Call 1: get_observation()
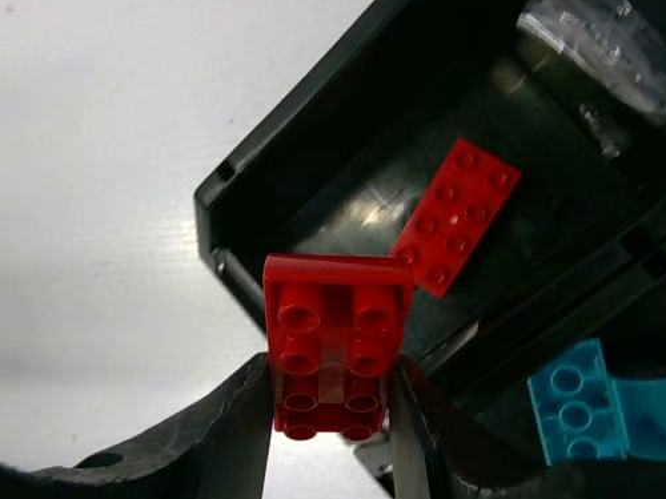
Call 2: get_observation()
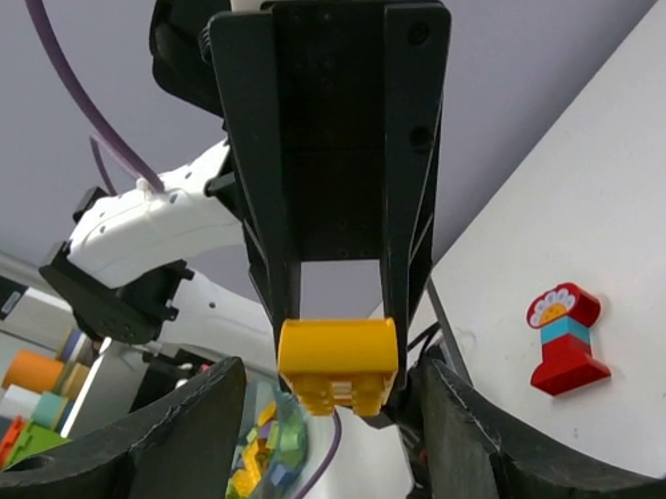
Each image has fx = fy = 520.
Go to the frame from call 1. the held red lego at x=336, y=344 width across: 3.2 centimeters
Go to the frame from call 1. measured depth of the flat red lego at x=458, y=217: 22.6 centimeters
